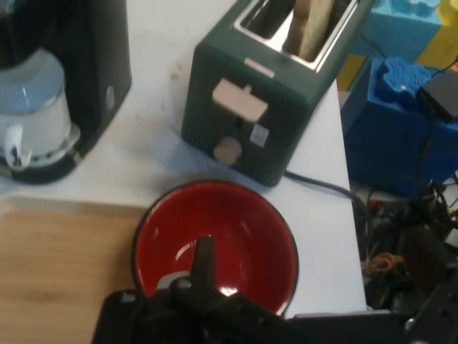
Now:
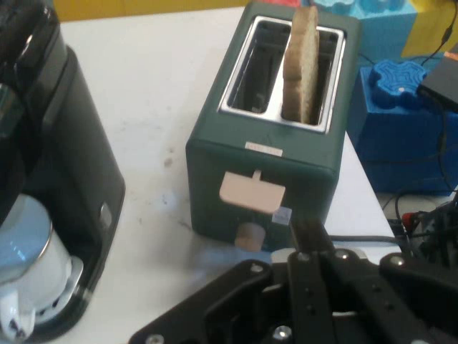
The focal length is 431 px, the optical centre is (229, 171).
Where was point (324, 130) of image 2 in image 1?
[315, 69]
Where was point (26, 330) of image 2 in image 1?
[22, 162]
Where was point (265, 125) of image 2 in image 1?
[266, 50]
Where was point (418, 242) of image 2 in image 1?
[376, 222]
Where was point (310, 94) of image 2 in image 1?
[314, 43]
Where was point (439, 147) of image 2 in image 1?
[421, 151]
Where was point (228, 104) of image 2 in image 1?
[241, 25]
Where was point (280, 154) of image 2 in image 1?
[271, 76]
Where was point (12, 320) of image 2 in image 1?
[13, 147]
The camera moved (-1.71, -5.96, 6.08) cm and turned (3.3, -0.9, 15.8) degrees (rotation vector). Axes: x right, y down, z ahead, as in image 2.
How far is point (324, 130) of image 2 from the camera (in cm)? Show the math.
Match in image 1: (315, 69)
Lens distortion: small
Without the rotation = (315, 69) rotated by (-3.3, 0.9, -15.8) degrees = (293, 74)
Parallax in y = 74 - 130 = -56 px
Pixels from centre = 74 - 171 = -97 px
Depth = (focal length · move down - pixels from centre · move ahead) / parallax = (431 · (-5.96) - (-97) · 6.08) / (-56) = (-2568.76 - (-589.76)) / (-56) = -1979 / (-56) = 35.3 cm
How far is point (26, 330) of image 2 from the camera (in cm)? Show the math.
Match in image 1: (22, 162)
Lens distortion: small
Without the rotation = (22, 162) rotated by (-3.3, 0.9, -15.8) degrees = (38, 242)
Parallax in y = 242 - 330 = -88 px
Pixels from centre = 242 - 171 = 71 px
Depth = (focal length · move down - pixels from centre · move ahead) / parallax = (431 · (-5.96) - 71 · 6.08) / (-88) = (-2568.76 - 431.68) / (-88) = -3000.44 / (-88) = 34.1 cm
